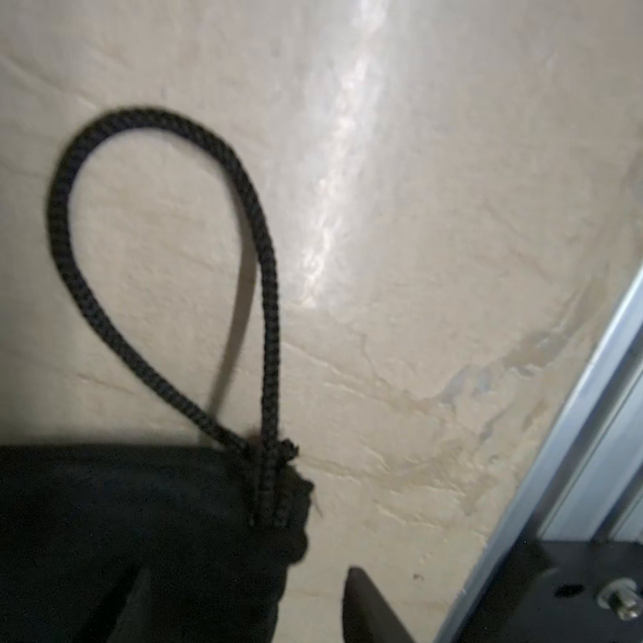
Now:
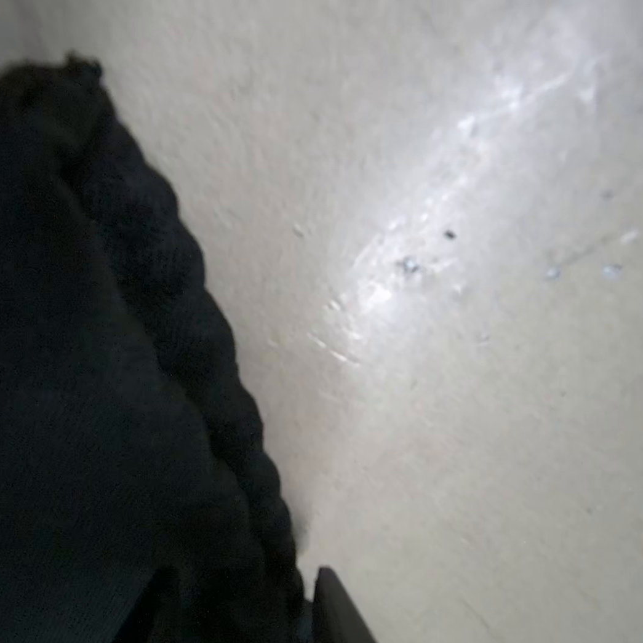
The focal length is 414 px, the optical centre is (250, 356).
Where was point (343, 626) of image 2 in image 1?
on the gripper
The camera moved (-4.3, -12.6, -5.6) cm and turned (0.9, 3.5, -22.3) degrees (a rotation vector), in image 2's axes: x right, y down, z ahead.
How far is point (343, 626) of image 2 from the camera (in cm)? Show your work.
Match in image 1: it moves with the camera, so can't triangulate
Depth by eye ≈ 7.7 cm
